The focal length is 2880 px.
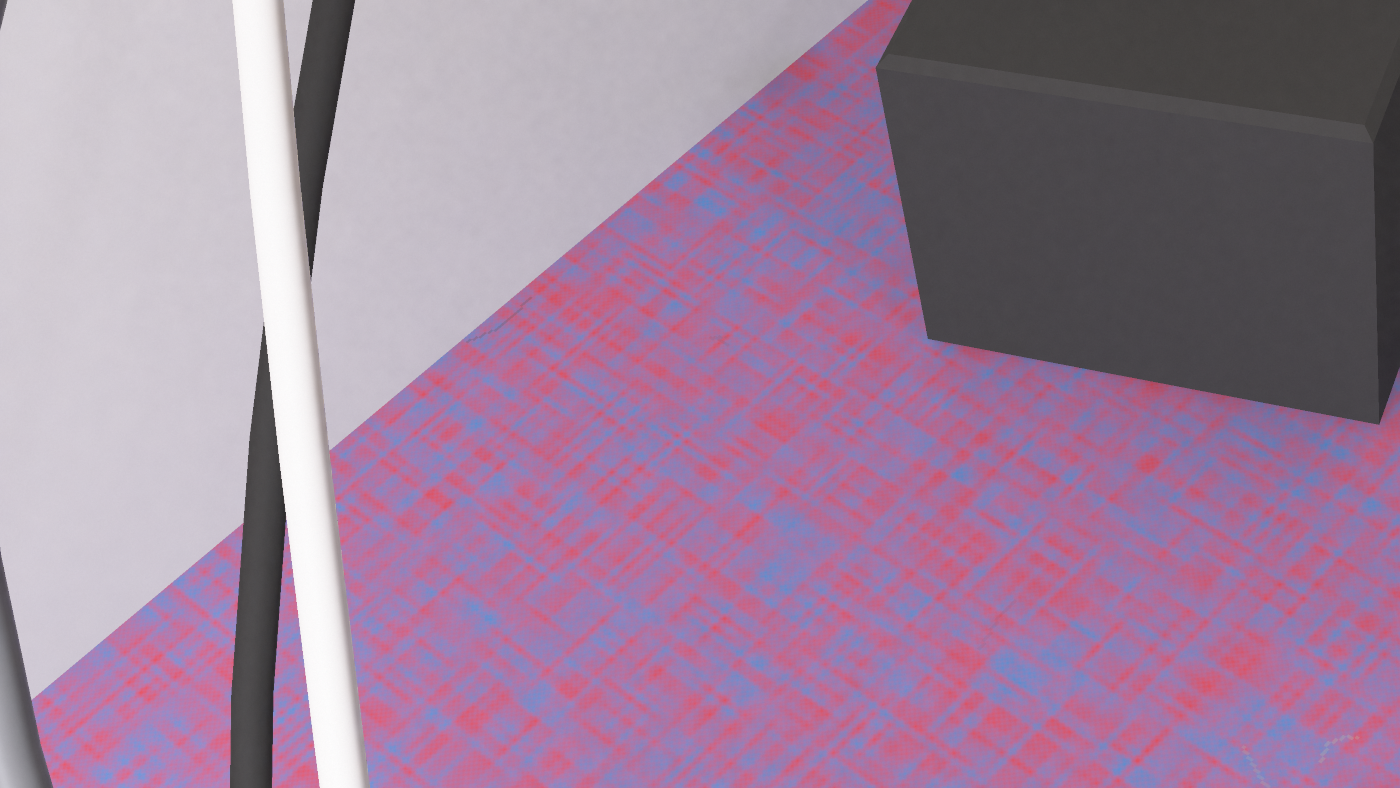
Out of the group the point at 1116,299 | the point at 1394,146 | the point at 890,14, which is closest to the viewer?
the point at 1394,146

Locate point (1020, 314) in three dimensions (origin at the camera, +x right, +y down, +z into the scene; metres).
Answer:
(0.062, -0.015, 0.555)

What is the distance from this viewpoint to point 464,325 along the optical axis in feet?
1.96

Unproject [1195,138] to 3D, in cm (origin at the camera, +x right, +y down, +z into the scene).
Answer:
(8.6, -4.4, 49.9)

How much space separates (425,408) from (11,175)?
0.12 meters

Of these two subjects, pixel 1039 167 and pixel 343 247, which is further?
pixel 343 247

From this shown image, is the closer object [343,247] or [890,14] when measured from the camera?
[343,247]

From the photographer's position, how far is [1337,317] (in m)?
0.52

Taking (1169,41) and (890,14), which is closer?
(1169,41)

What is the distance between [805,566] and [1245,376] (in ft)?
0.30

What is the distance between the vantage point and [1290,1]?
19.95 inches

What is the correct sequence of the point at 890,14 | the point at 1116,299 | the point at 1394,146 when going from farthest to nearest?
the point at 890,14
the point at 1116,299
the point at 1394,146

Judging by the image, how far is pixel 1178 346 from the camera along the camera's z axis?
543 mm

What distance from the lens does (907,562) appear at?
0.54 meters

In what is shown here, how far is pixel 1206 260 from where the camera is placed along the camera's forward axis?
0.52 metres

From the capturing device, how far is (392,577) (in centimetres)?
56.0

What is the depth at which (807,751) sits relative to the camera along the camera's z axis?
1.689ft

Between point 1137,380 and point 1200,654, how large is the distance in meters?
0.07

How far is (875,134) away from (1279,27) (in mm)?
131

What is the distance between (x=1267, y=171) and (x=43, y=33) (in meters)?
0.21

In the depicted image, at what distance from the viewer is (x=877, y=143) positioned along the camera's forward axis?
0.61 m

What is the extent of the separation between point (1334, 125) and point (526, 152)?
0.17 m

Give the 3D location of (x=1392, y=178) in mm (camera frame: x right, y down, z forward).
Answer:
(121, -38, 504)
